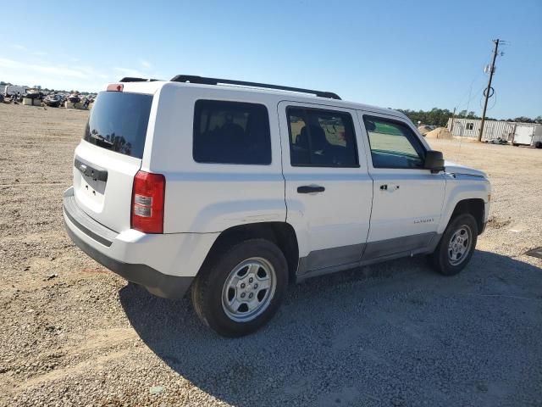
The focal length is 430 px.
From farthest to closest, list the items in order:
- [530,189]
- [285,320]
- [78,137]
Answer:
1. [78,137]
2. [530,189]
3. [285,320]

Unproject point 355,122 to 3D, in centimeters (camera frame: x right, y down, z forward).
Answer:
(84, -80, 427)

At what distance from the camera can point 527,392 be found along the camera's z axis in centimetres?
326

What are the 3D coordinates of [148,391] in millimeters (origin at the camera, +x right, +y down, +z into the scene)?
(-823, 1261, 2895)

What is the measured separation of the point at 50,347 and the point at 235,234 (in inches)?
64.3

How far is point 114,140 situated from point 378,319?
115 inches

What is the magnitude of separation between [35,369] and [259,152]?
226 centimetres

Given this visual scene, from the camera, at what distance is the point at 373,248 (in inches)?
177

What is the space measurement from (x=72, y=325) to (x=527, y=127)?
56383mm

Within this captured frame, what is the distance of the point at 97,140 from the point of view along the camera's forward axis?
12.2 ft

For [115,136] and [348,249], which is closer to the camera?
[115,136]

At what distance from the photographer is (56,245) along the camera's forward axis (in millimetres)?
5242

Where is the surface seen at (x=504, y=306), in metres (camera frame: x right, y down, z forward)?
(2.59, 1.14, 4.78)

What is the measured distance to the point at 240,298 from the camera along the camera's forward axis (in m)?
3.66

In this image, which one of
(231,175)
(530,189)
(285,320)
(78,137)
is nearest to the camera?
(231,175)

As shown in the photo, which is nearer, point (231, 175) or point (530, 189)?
point (231, 175)

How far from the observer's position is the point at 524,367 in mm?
3588

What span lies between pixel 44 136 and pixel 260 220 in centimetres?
1761

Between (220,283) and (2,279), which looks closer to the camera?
(220,283)

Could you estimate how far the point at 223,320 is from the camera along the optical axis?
350 centimetres

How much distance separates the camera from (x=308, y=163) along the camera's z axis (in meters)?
3.83

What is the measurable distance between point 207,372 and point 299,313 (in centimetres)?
129

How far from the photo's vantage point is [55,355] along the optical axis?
10.4ft
